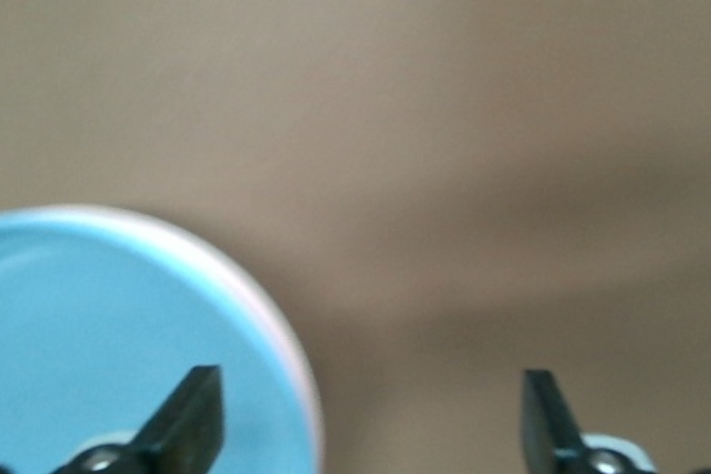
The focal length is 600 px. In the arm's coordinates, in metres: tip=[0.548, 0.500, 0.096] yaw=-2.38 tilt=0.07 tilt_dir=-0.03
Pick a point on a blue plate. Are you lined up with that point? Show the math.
Blue plate: pixel (65, 317)
Where the gripper would land: (400, 293)
Offset right in the image ≈ -0.146 m
Offset up in the image ≈ -0.008 m
Image right, in the arm's axes = (cos(yaw), sin(yaw)) = (cos(-2.38), sin(-2.38)) = (-0.724, -0.690)
Image up, in the arm's axes = (-sin(yaw), cos(yaw)) = (0.690, -0.724)
Move = offset right × image right + offset up × image up = -0.146 × (-0.724, -0.690) + (-0.008) × (0.690, -0.724) = (0.100, 0.107) m
Goal = tip + move = (0.548, 0.500) + (0.100, 0.107) = (0.648, 0.607) m
Length of the move = √(0.100² + 0.107²) = 0.146 m
Lined up (within 0.02 m)? 0.146 ≥ 0.02, so no
